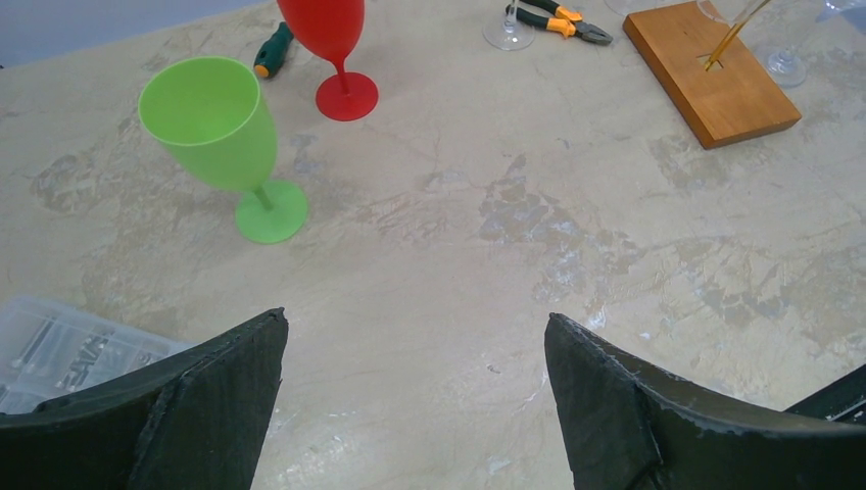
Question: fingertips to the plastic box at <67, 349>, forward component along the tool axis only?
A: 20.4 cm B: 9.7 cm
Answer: B

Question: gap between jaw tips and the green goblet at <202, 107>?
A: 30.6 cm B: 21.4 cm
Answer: A

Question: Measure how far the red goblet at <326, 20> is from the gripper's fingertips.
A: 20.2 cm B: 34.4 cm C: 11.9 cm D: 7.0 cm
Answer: B

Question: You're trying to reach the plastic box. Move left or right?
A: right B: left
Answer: B

